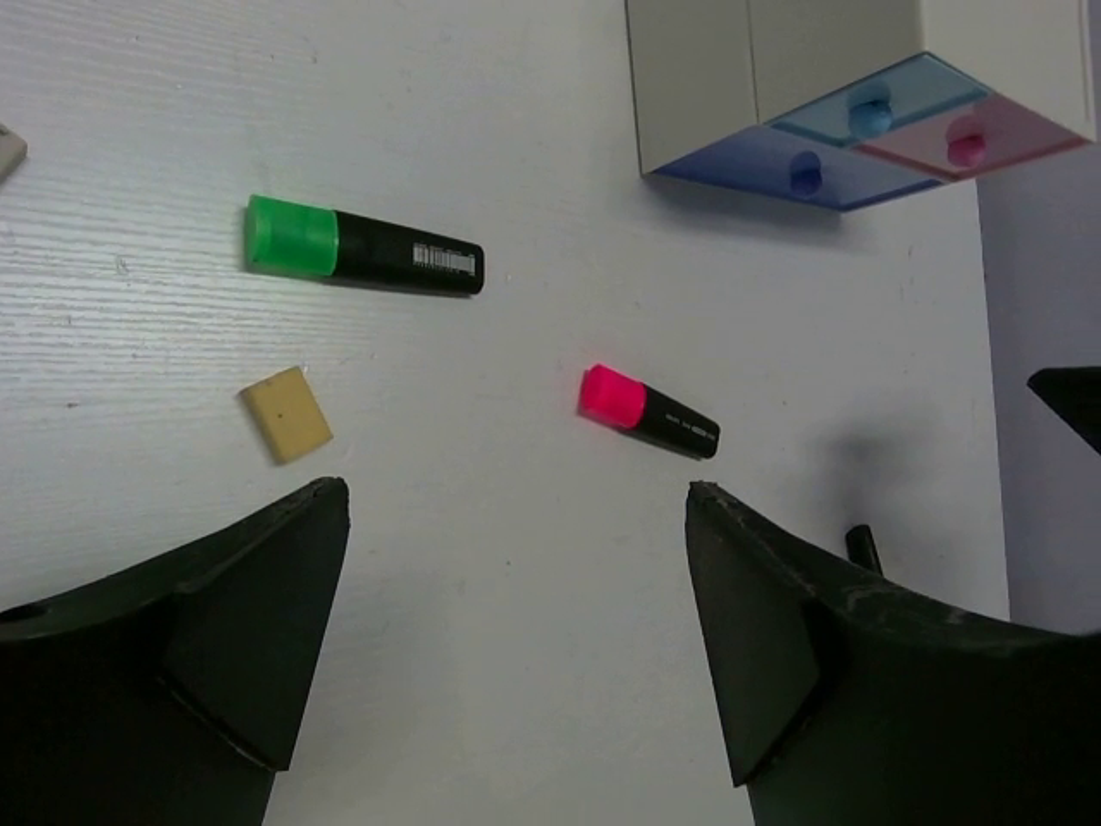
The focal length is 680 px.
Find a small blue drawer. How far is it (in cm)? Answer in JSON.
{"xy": [922, 86], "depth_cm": 30.4}
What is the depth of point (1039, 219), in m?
0.70
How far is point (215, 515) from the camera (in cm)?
25.4
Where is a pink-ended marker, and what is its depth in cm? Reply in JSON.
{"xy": [621, 403], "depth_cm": 36.0}
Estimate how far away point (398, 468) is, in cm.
29.9
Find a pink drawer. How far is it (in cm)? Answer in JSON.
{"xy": [976, 138], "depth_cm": 37.8}
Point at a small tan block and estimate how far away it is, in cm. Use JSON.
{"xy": [281, 403], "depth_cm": 25.9}
